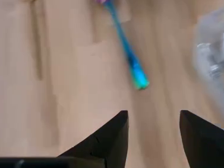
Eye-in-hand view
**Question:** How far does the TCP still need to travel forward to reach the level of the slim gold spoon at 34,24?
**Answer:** 23.0 cm.

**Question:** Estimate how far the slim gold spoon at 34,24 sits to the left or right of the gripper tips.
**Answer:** Left 18.2 cm.

